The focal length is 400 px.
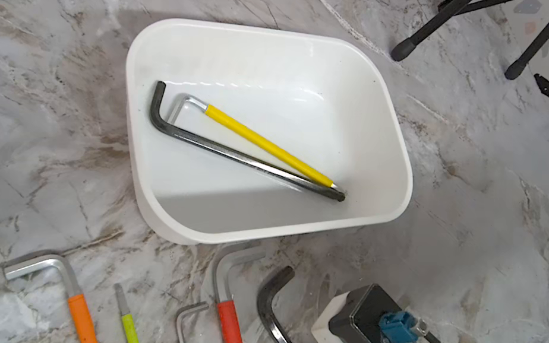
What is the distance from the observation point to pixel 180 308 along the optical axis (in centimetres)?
29.3

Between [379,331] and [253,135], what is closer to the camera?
[379,331]

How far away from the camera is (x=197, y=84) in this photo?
35.5 cm

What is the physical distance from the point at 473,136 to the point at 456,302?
212 mm

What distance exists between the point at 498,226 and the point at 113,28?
0.476m

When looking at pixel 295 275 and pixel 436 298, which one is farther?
pixel 436 298

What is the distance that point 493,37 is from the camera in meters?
0.658

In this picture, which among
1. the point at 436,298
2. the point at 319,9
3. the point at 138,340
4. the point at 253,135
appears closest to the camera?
the point at 138,340

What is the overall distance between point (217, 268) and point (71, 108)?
0.543 ft

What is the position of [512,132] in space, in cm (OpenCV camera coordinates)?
(31.8, -4.9, 59.7)

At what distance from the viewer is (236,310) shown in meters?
0.315

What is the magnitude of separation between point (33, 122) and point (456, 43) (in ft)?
1.809

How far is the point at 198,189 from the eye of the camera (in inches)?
12.90

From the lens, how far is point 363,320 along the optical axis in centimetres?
23.3

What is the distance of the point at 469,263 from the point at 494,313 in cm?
5.4

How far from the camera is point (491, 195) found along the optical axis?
0.528 metres

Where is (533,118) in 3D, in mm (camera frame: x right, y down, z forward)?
(369, -71, 640)

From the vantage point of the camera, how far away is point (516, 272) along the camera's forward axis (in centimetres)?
50.5

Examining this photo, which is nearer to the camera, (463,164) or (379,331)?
(379,331)

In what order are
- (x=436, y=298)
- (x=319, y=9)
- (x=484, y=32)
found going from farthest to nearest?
(x=484, y=32)
(x=319, y=9)
(x=436, y=298)

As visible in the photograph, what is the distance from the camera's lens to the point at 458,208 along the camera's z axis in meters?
0.490

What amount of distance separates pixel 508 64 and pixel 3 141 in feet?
2.212

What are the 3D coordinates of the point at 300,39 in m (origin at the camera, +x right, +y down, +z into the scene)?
(0.020, -0.108, 0.359)
